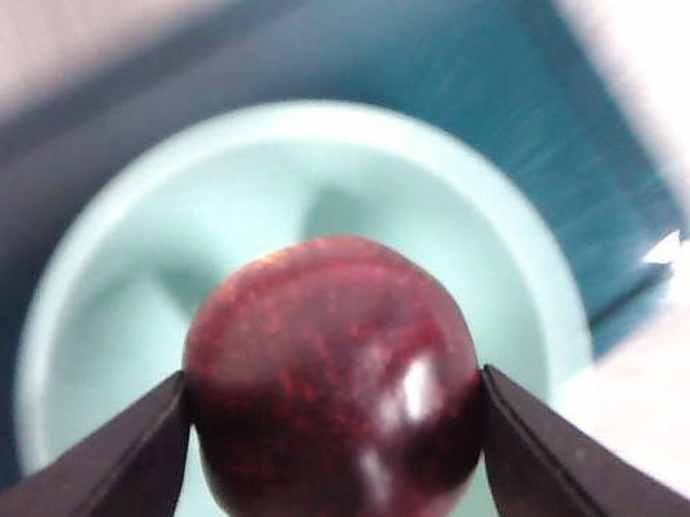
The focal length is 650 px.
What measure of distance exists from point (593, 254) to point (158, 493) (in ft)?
0.570

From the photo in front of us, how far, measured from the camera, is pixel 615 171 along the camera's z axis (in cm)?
23.2

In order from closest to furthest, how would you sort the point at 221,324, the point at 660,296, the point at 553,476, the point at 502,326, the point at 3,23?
the point at 553,476 → the point at 221,324 → the point at 502,326 → the point at 3,23 → the point at 660,296

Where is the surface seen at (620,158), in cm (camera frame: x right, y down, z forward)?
(9.8, -3.6, 23.1)

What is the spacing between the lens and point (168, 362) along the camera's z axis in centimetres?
19.7

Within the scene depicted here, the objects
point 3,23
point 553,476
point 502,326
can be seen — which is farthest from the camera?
point 3,23

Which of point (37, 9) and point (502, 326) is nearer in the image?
point (502, 326)

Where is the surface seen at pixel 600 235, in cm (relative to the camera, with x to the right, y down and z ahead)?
(9.0, -0.8, 22.9)

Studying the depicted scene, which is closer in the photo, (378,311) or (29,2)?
(378,311)

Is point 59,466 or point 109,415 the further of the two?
point 109,415

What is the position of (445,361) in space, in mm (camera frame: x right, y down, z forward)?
(16, 17, 107)

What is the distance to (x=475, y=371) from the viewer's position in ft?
0.373

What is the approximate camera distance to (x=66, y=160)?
0.201 metres

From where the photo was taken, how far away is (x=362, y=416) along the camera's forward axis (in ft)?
0.323

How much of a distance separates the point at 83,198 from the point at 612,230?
0.584 feet

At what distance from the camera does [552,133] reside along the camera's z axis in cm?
23.0

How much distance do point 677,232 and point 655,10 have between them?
0.086 m

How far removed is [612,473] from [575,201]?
6.25 inches

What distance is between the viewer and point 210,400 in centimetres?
10.7

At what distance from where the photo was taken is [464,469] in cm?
10.8

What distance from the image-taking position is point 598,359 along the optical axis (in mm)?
227

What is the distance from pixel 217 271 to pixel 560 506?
135mm

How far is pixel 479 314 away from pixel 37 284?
13.2cm
